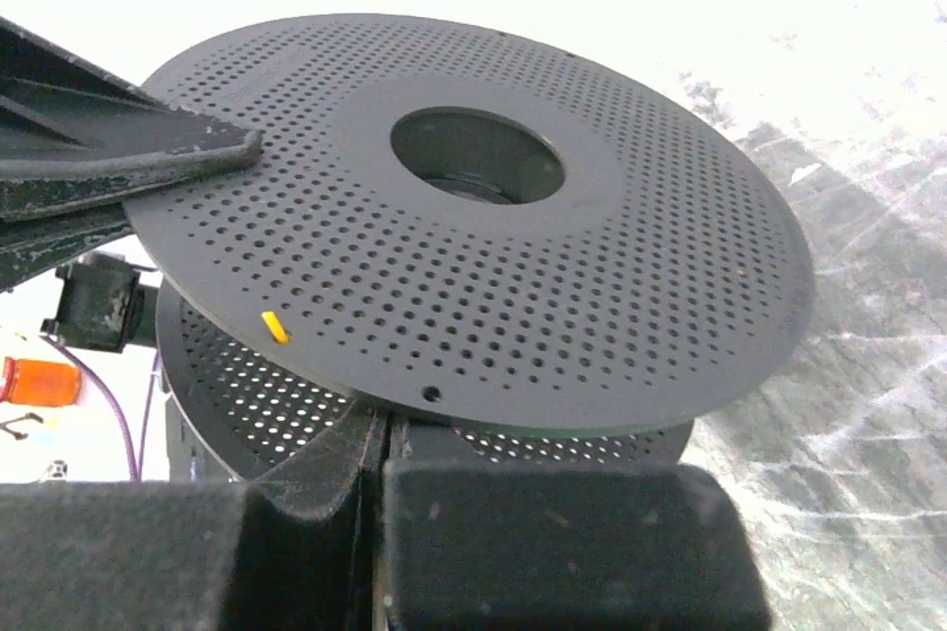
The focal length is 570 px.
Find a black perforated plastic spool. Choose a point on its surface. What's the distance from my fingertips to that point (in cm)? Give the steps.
Where the fingertips would meet: at (401, 384), depth ≈ 14.9 cm
Black perforated plastic spool: at (585, 312), depth ≈ 12.7 cm
Forward = object depth - fingertip depth = 12.7 - 14.9 = -2.2 cm
Right of the fingertips ≈ 4.2 cm
Down from the fingertips ≈ -1.9 cm
Total distance = sqrt(forward^2 + right^2 + down^2) = sqrt((-2.2)^2 + 4.2^2 + (-1.9)^2) = 5.1 cm
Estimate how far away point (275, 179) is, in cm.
14.2
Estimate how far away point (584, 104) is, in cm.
19.2
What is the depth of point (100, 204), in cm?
12.4
